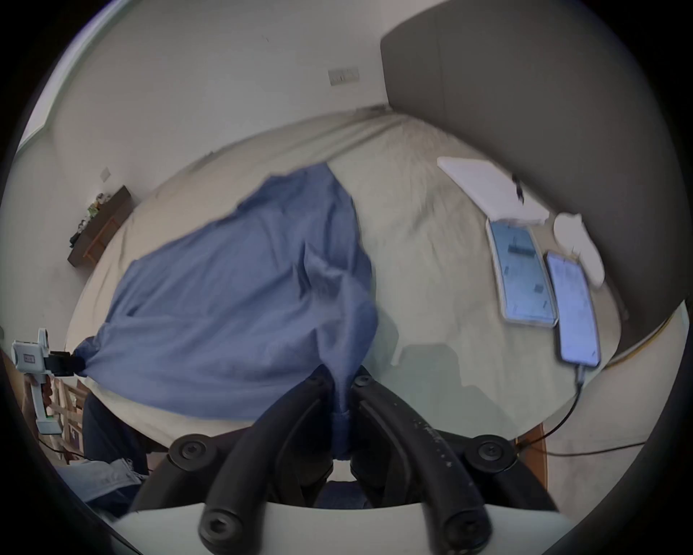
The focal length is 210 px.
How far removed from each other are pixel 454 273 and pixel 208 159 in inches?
57.25

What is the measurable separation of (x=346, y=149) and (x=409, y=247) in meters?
0.410

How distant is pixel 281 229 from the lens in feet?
0.922

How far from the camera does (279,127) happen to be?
1041 millimetres

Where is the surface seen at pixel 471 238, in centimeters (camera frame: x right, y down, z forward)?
(16.8, -5.3, 23.8)

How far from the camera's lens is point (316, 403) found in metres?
0.072

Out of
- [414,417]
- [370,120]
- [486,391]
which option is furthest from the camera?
[370,120]

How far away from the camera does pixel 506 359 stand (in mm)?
146

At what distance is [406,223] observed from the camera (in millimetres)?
271

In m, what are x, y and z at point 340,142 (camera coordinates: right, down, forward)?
(-0.018, -0.422, 0.550)

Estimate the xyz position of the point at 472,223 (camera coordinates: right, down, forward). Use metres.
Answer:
(0.182, -0.078, 0.255)

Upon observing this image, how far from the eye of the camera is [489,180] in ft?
1.020

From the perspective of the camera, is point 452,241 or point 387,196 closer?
point 452,241

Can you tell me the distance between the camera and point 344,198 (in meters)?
0.313

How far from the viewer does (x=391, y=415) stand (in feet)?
0.204

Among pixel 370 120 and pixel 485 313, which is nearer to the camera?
pixel 485 313

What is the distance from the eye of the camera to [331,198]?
0.305 meters

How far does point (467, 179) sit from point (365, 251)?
269mm

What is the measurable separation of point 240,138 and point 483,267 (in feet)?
4.998

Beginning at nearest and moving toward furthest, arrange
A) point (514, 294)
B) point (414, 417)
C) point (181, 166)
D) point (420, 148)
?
point (414, 417)
point (514, 294)
point (420, 148)
point (181, 166)

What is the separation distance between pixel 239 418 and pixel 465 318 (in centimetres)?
23.6

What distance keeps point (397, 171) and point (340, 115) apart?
882 mm

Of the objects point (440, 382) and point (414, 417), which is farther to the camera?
point (440, 382)
